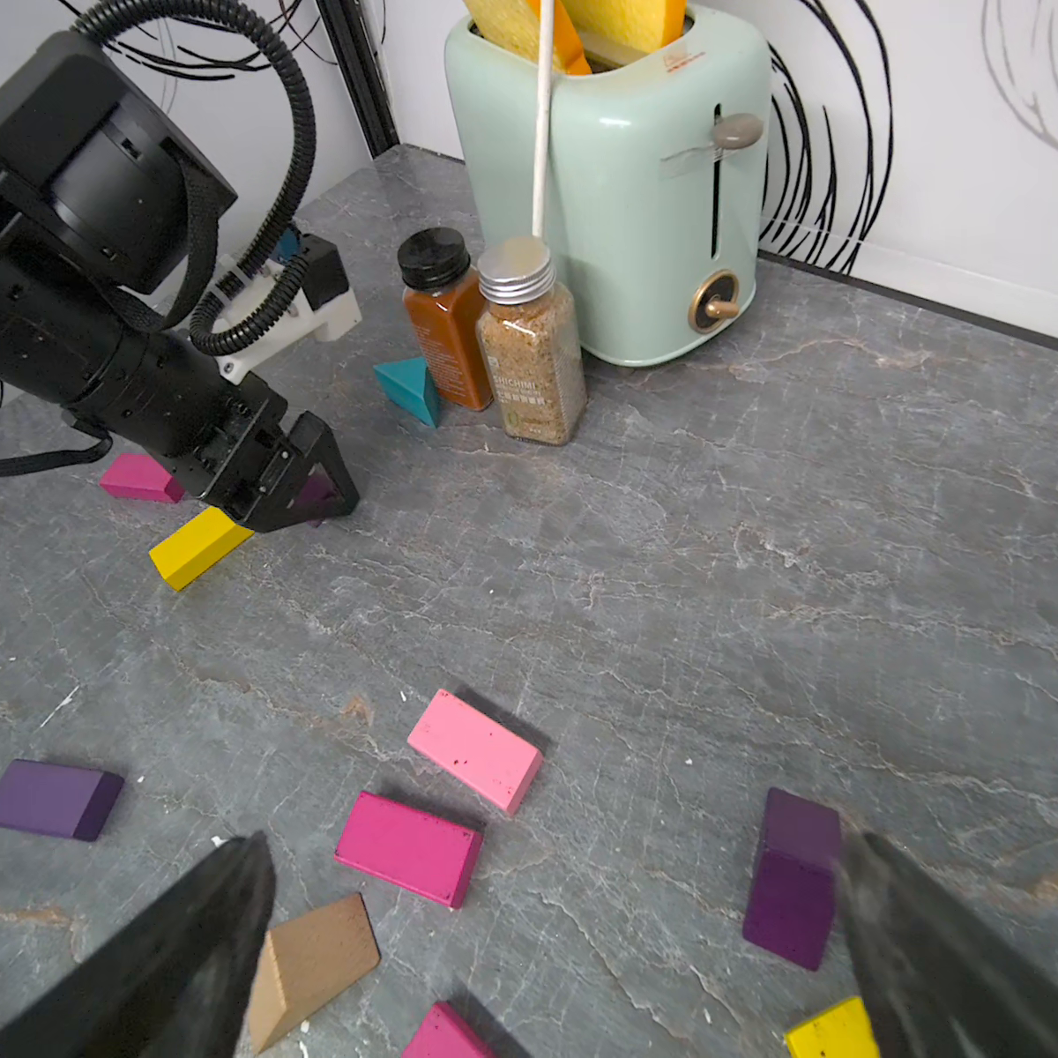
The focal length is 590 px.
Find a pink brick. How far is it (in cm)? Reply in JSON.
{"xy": [473, 750], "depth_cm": 28.1}
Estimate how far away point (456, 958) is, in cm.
24.9
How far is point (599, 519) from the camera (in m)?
0.361
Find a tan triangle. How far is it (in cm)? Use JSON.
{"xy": [311, 963], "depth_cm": 23.8}
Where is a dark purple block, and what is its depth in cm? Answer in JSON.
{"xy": [788, 880], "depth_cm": 22.7}
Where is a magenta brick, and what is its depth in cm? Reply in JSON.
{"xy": [407, 846], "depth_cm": 26.2}
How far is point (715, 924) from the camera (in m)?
0.242
